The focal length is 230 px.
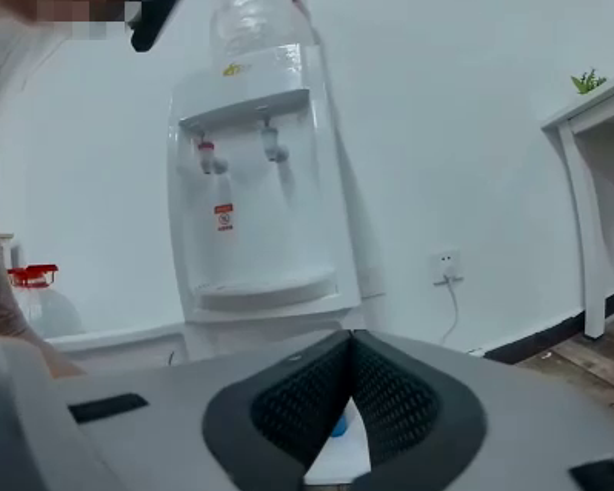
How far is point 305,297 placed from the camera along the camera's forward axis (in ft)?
1.09

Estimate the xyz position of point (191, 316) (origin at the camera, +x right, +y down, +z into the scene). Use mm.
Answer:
(-194, 119, 382)

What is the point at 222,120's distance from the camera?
376 mm

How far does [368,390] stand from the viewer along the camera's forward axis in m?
0.09

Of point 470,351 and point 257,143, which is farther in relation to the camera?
point 470,351

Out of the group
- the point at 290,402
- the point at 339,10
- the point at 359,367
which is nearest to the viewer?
the point at 290,402

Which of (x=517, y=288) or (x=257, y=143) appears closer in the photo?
(x=257, y=143)

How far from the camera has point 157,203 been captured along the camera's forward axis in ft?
2.35

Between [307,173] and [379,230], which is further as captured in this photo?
[379,230]

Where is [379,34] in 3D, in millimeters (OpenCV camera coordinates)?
(207, -690, 552)

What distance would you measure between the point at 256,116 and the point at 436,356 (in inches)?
16.56

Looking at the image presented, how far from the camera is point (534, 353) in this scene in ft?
1.64

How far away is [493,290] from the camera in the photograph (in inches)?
20.87

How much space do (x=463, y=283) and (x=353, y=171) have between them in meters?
0.44

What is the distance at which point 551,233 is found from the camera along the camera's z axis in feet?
1.56

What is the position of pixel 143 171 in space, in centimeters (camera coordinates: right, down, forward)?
(-57.6, -23.6, 73.0)

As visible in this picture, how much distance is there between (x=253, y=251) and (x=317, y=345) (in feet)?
0.99

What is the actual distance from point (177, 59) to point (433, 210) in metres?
1.07

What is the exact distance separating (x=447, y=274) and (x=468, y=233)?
13.2 centimetres

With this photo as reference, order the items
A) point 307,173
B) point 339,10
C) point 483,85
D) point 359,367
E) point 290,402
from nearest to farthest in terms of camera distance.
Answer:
point 290,402
point 359,367
point 307,173
point 483,85
point 339,10

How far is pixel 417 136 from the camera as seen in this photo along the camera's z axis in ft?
1.81

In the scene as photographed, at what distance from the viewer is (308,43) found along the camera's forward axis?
1.443 feet

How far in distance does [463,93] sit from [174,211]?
816mm
